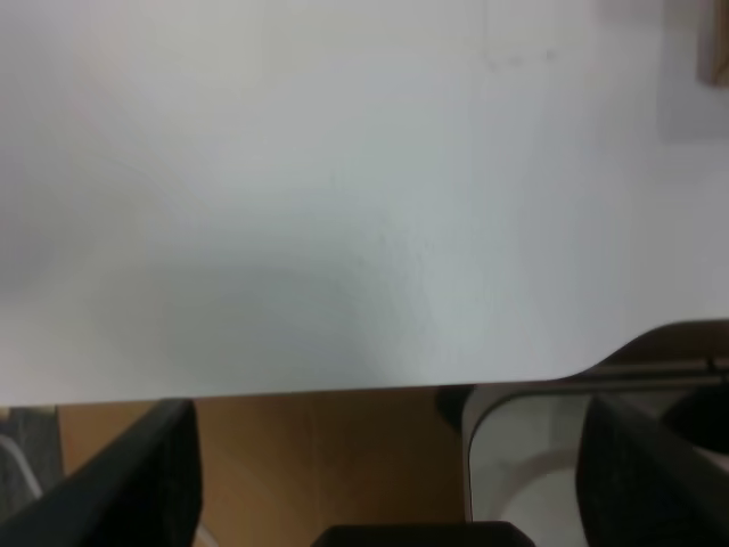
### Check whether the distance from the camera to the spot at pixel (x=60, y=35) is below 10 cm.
no

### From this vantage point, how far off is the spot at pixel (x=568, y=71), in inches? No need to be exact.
around 13 in

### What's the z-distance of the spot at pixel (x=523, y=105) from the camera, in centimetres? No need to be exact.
around 34 cm

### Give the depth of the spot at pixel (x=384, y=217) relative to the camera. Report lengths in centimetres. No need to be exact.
around 35 cm

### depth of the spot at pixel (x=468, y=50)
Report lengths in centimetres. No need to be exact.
around 34 cm

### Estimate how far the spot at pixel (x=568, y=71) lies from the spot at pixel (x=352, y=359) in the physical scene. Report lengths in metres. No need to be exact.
around 0.18 m

